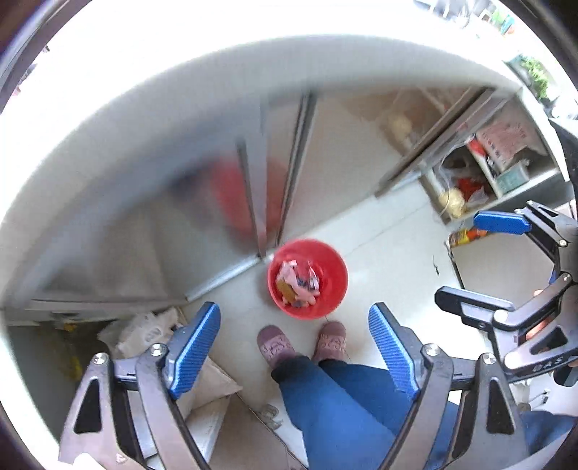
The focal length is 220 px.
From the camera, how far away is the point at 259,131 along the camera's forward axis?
0.551 ft

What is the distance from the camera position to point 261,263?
0.791 metres

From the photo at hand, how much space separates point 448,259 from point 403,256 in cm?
29.9

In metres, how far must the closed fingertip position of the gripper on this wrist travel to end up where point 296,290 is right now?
0.591

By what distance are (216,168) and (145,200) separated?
0.074 metres

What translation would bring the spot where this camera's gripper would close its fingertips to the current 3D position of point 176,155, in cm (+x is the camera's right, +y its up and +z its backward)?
(-8.3, 9.8, -0.5)

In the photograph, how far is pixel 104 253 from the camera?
185 mm

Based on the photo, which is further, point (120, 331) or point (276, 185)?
point (120, 331)

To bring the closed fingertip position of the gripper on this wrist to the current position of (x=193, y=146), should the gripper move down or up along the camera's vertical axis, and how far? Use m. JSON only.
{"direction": "up", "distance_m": 0.104}

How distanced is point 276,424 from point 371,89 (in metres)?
1.007

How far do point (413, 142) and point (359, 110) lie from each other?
0.312m

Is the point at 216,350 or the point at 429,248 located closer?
the point at 216,350

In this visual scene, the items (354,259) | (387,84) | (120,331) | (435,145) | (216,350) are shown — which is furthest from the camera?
(354,259)

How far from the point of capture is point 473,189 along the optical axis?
77.5 cm

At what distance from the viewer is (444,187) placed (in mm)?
873

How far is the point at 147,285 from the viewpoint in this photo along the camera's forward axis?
368 mm

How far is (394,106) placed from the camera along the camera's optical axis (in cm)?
23.6

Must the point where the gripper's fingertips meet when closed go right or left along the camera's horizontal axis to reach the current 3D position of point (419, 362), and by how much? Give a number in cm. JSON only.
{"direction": "right", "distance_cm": 5.1}

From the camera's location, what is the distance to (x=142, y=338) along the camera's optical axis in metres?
0.454

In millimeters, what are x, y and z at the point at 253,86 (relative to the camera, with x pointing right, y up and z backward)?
(-24, 98, -112)

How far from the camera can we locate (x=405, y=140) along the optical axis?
397 millimetres

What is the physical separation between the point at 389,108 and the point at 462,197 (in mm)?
895

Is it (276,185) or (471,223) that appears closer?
(276,185)

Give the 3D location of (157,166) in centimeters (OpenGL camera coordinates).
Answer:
(-9.9, 5.6, -13.3)

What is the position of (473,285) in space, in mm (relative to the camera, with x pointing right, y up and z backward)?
(917, -214, -826)

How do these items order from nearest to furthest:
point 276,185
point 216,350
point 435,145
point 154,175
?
point 154,175 < point 276,185 < point 435,145 < point 216,350

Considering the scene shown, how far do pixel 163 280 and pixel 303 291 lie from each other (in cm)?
44.0
